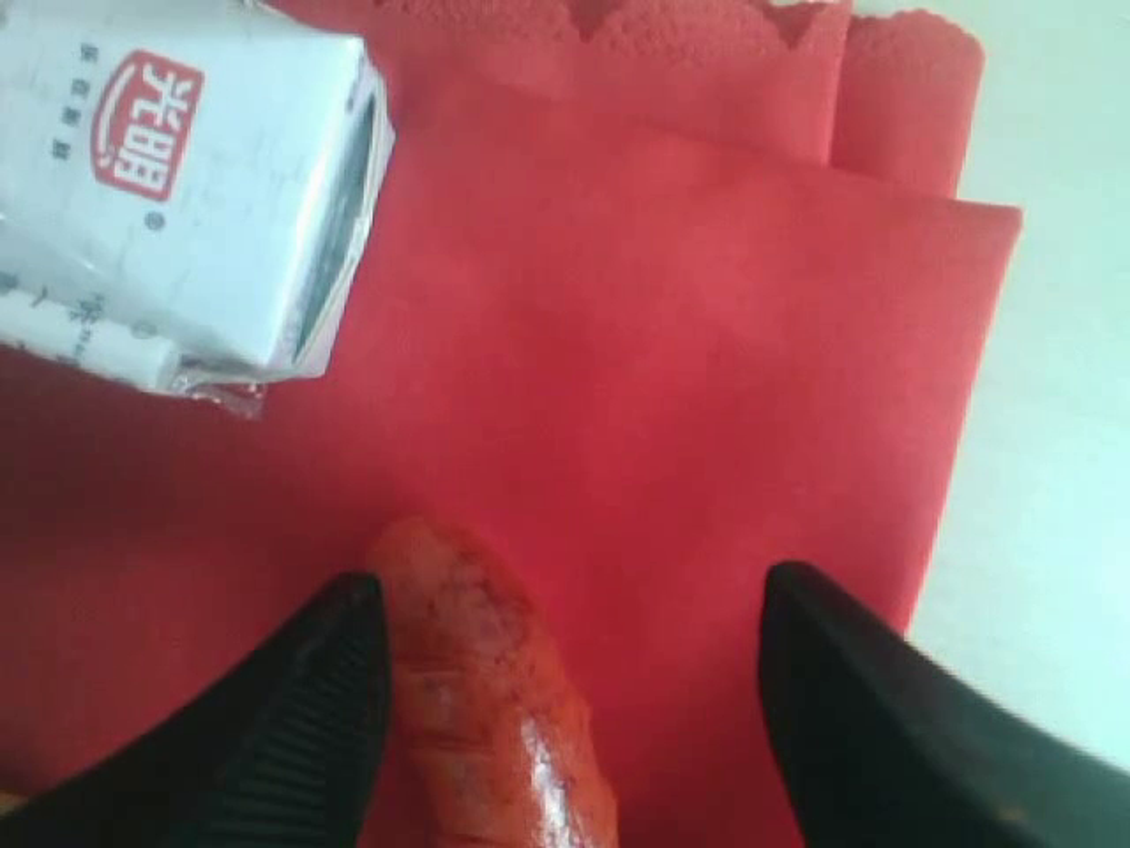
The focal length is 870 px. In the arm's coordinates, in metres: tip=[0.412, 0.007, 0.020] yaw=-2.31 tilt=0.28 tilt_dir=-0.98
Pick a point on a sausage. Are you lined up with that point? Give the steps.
Sausage: at (491, 716)
Spot straight below the gripper: (556, 572)
Offset right in the image ≈ -0.011 m
Offset up in the image ≈ -0.016 m
Image right, in the arm's axes = (cos(yaw), sin(yaw)) = (cos(-2.31), sin(-2.31)) = (-0.674, -0.739)
Image up, in the arm's axes = (-sin(yaw), cos(yaw)) = (0.739, -0.674)
Move = offset right × image right + offset up × image up = -0.011 × (-0.674, -0.739) + (-0.016) × (0.739, -0.674) = (-0.004, 0.019) m
Goal = tip + move = (0.412, 0.007) + (-0.004, 0.019) = (0.408, 0.026) m
Distance to move = √((-0.004)² + 0.019²) = 0.019 m
Lined up (within 0.02 m)? 0.019 < 0.02, so yes
